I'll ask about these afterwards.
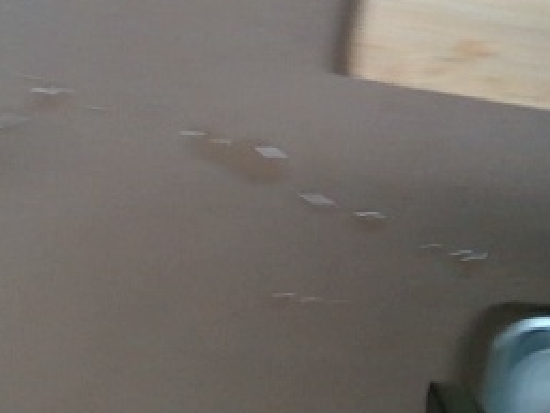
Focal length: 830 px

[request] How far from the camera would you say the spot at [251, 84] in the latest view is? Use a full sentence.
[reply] The camera's distance to the spot at [251, 84] in the latest view comes out to 0.388 m.
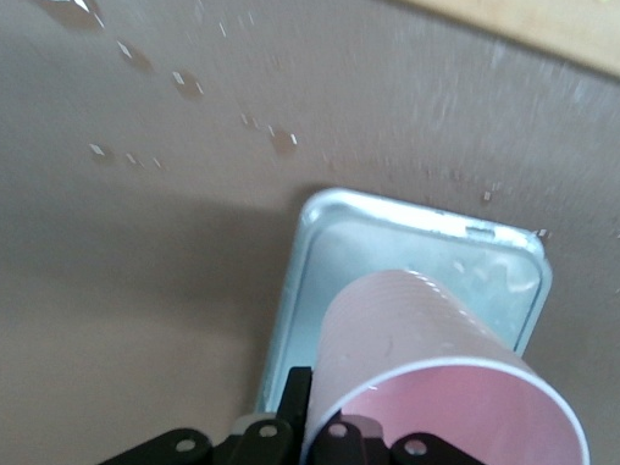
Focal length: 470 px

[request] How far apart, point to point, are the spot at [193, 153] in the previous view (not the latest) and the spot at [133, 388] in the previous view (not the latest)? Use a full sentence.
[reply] distance from the spot at [193, 153] in the previous view (not the latest) to the spot at [133, 388] in the previous view (not the latest) is roughly 0.128 m
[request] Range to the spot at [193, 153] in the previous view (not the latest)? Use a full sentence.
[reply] The camera's distance to the spot at [193, 153] in the previous view (not the latest) comes out to 0.396 m.
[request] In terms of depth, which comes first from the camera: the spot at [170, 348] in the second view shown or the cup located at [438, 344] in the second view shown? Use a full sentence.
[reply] Of the spot at [170, 348] in the second view shown and the cup located at [438, 344] in the second view shown, the camera is closer to the cup located at [438, 344] in the second view shown.
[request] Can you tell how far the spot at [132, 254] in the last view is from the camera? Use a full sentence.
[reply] The range from the camera to the spot at [132, 254] in the last view is 0.280 m.
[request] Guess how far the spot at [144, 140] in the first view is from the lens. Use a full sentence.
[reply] Seen from the camera, the spot at [144, 140] in the first view lies at a depth of 0.391 m.
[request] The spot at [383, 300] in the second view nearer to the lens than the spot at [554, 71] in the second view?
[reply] yes
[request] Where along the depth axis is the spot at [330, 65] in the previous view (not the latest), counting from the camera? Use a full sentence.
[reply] As far as I can tell, the spot at [330, 65] in the previous view (not the latest) is 0.389 m from the camera.
